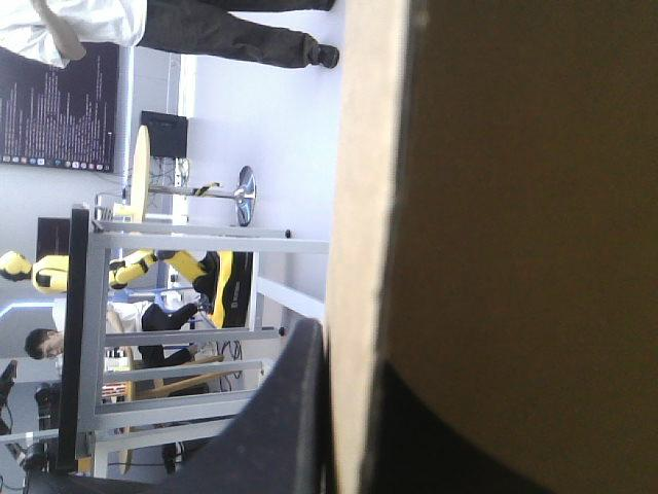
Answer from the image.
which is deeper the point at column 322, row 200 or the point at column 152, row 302 It would be the point at column 152, row 302.
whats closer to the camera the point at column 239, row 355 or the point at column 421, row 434 The point at column 421, row 434 is nearer.
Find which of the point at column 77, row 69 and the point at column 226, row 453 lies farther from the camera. The more distant is the point at column 77, row 69.
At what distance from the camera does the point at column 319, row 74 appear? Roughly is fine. It's about 2.2 metres away.
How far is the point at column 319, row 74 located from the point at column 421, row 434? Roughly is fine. Somewhere around 2.3 metres.
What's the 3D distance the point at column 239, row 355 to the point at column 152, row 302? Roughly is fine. My estimate is 0.8 metres.
